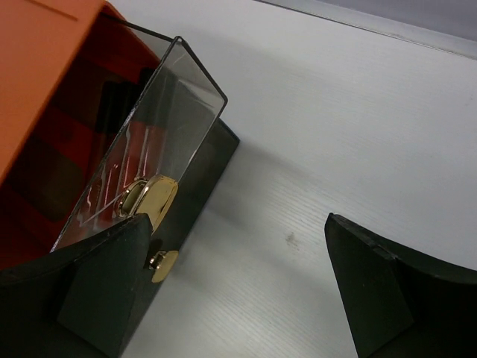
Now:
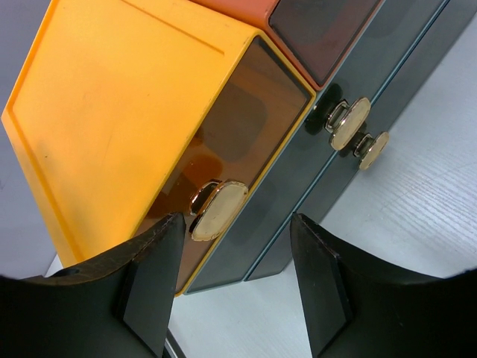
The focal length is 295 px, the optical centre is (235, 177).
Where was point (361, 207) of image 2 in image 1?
[171, 303]
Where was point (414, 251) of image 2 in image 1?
[209, 340]
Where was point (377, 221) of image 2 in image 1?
[183, 315]
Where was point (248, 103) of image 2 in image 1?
out of view
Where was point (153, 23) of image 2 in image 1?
out of view
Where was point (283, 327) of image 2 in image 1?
out of view
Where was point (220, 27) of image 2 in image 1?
out of view
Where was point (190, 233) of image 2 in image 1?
on the gripper
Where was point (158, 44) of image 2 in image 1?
out of view
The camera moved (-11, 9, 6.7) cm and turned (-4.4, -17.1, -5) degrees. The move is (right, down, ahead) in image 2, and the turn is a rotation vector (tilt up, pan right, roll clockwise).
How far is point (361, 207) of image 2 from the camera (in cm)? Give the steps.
Match in image 1: (171, 303)
Lens distortion: small
Without the rotation = (171, 303) rotated by (4.4, 17.1, 5) degrees = (251, 272)
Parallax in x = 251 − 361 = -110 px
Pixels from centre = 251 − 235 = 16 px
Depth = (focal length × move right − pixels from centre × move ahead) ÷ parallax = (295 × (-11) − 16 × 6.7) ÷ (-110) = (-3245 − 107.2) ÷ (-110) = -3352.2 ÷ (-110) = 30.5 cm
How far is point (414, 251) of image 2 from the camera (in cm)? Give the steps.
Match in image 1: (209, 340)
Lens distortion: small
Without the rotation = (209, 340) rotated by (4.4, 17.1, 5) degrees = (284, 314)
Parallax in x = 284 − 414 = -130 px
Pixels from centre = 284 − 235 = 49 px
Depth = (focal length × move right − pixels from centre × move ahead) ÷ parallax = (295 × (-11) − 49 × 6.7) ÷ (-130) = (-3245 − 328.3) ÷ (-130) = -3573.3 ÷ (-130) = 27.5 cm
